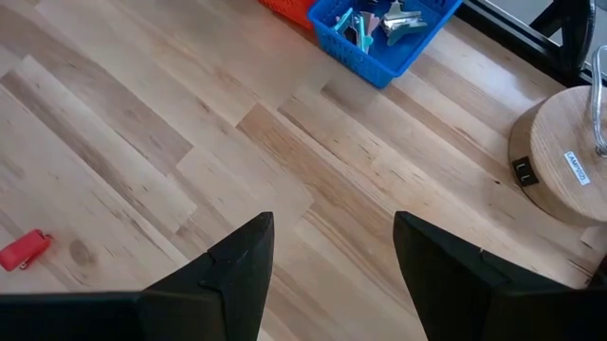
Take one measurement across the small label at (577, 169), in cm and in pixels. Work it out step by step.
Real size: about 3.3 cm
Opposite edges: (568, 153), (586, 183)
Apparent size = sqrt((586 - 568)^2 + (183 - 153)^2) = 35 px
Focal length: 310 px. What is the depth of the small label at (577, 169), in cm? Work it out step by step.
Depth = focal length * real size / apparent size = 310 * 3.3 / 35 = 29.2 cm
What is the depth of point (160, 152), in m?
0.329
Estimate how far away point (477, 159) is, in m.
0.327
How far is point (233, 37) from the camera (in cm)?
36.2
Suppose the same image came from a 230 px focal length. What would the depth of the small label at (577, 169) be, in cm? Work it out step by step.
Depth = focal length * real size / apparent size = 230 * 3.3 / 35 = 21.7 cm
